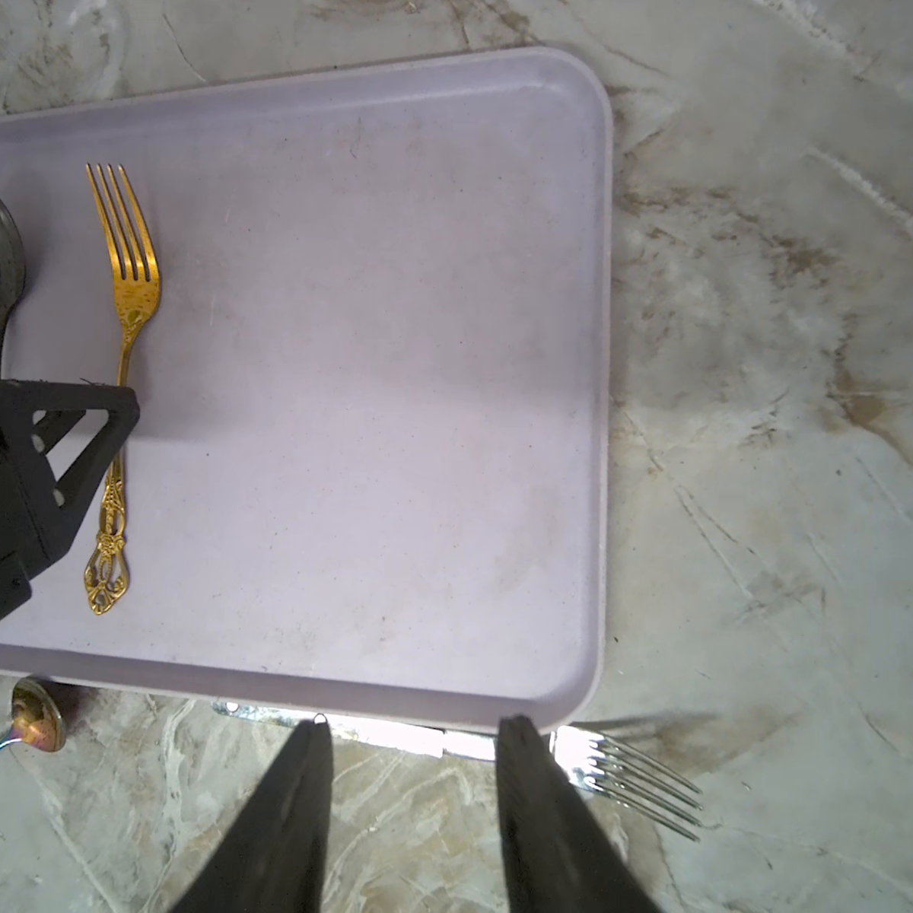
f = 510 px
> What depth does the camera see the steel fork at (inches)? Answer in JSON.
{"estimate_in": 8.7}
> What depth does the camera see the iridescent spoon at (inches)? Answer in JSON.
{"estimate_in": 10.5}
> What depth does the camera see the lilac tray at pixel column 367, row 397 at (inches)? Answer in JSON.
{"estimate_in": 9.4}
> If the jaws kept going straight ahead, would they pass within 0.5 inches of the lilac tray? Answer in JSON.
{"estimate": false}
